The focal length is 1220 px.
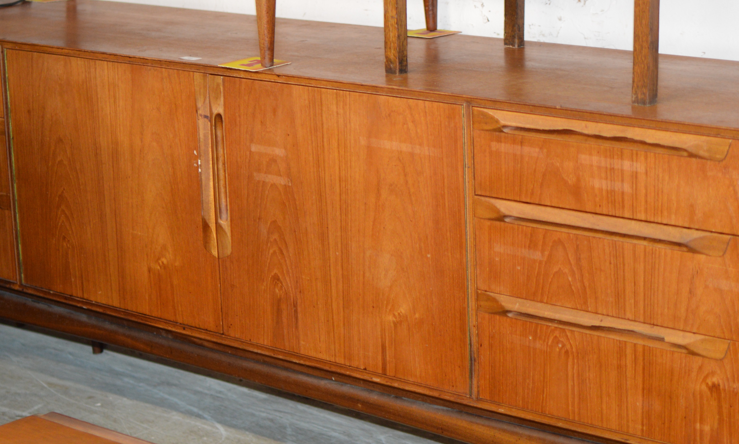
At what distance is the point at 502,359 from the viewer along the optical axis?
215cm

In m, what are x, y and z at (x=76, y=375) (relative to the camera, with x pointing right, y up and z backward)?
(-0.77, -0.40, -3.19)

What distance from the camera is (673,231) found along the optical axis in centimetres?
189

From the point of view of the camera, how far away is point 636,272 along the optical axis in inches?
76.6

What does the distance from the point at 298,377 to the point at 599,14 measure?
97 centimetres

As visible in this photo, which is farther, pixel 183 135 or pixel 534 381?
pixel 183 135

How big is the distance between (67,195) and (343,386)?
2.61ft

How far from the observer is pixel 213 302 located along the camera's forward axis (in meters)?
2.56

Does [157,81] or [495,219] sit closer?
[495,219]

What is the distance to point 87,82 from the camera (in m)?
2.63

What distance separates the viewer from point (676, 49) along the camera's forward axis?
2.44 meters

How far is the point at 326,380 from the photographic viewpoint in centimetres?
246

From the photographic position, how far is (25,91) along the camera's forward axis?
108 inches

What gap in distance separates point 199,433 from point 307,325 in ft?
1.89

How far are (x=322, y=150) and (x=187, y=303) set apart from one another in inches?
20.8

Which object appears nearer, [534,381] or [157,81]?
[534,381]

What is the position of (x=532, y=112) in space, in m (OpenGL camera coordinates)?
(0.27, 0.18, -2.00)

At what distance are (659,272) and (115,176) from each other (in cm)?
125

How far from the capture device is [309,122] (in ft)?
7.58

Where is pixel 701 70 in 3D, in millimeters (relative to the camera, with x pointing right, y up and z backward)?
(614, 280, -2260)

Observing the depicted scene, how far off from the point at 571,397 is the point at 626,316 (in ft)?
0.63
